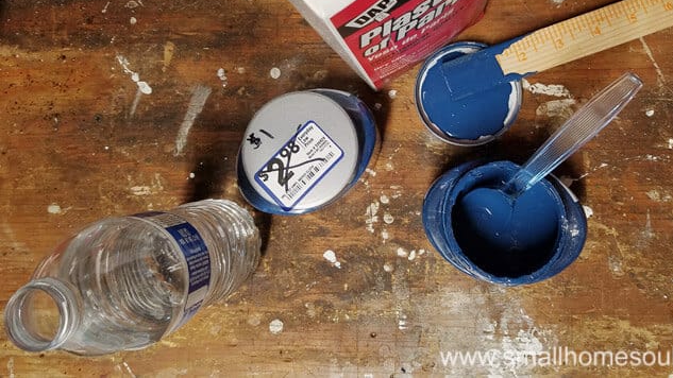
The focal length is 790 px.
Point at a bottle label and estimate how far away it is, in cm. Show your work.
Location: (192, 261)
Endpoints: (175, 215), (196, 312)
Span in pixels = √((196 - 175)² + (312 - 215)²) = 99 px
Real span ≈ 5.7 cm
Distance = focal length × real span / span in pixels = 790 × 5.7 / 99 = 45.5 cm
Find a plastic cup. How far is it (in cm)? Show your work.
Location: (503, 229)
Endpoints: (422, 210), (584, 242)
Span in pixels = √((584 - 422)² + (242 - 210)²) = 165 px
Real span ≈ 10.4 cm
Distance = focal length × real span / span in pixels = 790 × 10.4 / 165 = 49.8 cm
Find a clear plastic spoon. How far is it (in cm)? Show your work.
Location: (564, 140)
Endpoints: (474, 206), (638, 79)
Span in pixels = √((638 - 474)² + (206 - 79)²) = 207 px
Real span ≈ 12.8 cm
Distance = focal length × real span / span in pixels = 790 × 12.8 / 207 = 48.9 cm
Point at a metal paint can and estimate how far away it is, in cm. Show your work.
Location: (305, 151)
Endpoints: (241, 192), (369, 109)
Span in pixels = √((369 - 241)² + (192 - 109)²) = 153 px
Real span ≈ 9.5 cm
Distance = focal length × real span / span in pixels = 790 × 9.5 / 153 = 49.1 cm
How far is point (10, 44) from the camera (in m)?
0.55
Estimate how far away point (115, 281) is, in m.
0.45
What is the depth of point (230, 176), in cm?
53.5
